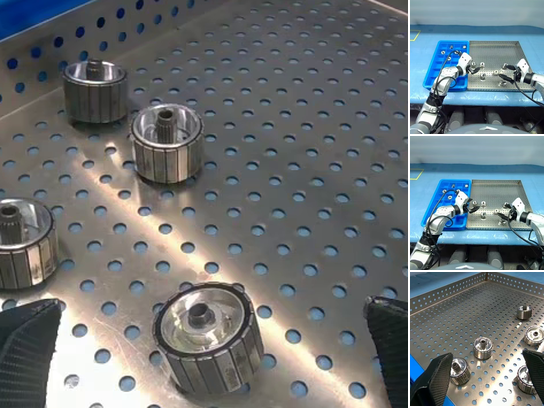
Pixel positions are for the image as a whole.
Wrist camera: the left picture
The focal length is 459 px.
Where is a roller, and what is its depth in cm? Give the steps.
Position in the image: (206, 337)
Edge pixels: (194, 287), (223, 394)
Span in pixels = √((223 − 194)² + (394 − 287)²) = 111 px
True span ≈ 4.3 cm
Depth = focal length × true span ÷ span in pixels = 459 × 4.3 ÷ 111 = 17.8 cm
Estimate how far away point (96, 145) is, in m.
0.275
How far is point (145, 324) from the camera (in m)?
0.204
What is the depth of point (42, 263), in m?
0.210
